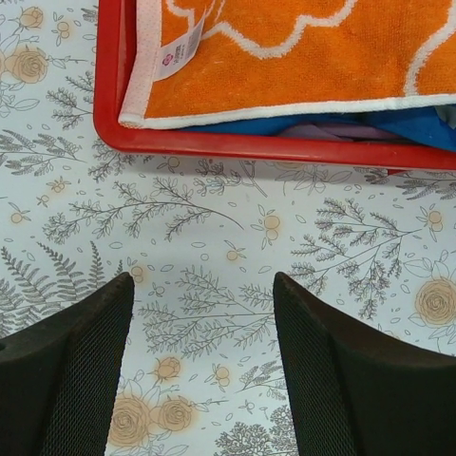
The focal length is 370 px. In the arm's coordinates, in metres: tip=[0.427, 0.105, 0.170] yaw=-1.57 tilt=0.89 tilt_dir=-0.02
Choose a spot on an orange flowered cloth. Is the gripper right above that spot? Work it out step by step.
Orange flowered cloth: pixel (272, 59)
Where the gripper would land: (200, 259)
Error right in the picture: about 0.040 m
Error up in the picture: about 0.122 m
Picture right, in the arm's axes = (cos(yaw), sin(yaw)) = (cos(-1.57), sin(-1.57)) = (0.001, -1.000)
Picture up, in the arm's axes = (-sin(yaw), cos(yaw)) = (1.000, 0.001)
Move = error right * picture right + error up * picture up = 0.040 * (0.001, -1.000) + 0.122 * (1.000, 0.001) = (0.122, -0.040) m
Goal = tip + move = (0.427, 0.105) + (0.122, -0.040) = (0.549, 0.065) m
Length of the move = sqrt(0.122^2 + (-0.040)^2) = 0.128 m
Lined up (within 0.02 m)? 0.128 >= 0.02, so no
